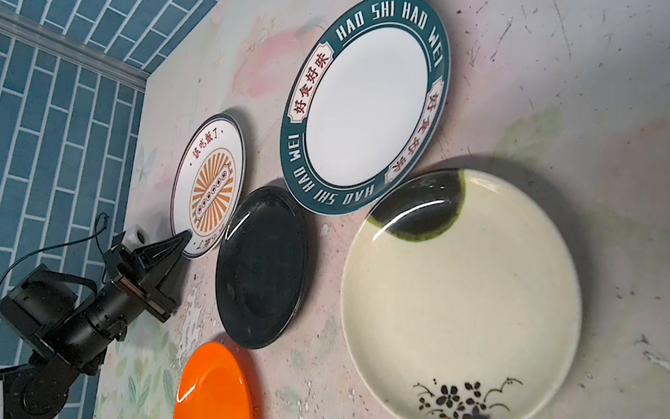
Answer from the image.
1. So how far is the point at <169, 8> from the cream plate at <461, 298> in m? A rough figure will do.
Just about 0.70 m.
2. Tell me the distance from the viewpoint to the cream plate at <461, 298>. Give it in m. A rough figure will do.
It's roughly 0.27 m from the lens.
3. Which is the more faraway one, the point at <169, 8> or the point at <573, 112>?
The point at <169, 8> is more distant.
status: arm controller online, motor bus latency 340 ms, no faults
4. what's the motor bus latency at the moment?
340 ms
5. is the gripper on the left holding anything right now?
no, it doesn't look like it's holding anything.
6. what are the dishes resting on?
a pale, floral-patterned tabletop
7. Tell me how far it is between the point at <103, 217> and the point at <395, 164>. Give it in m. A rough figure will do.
Roughly 0.71 m.
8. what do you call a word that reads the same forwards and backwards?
a palindrome
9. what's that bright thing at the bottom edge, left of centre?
it's a shiny orange plate, partly cut off by the edge of the picture.
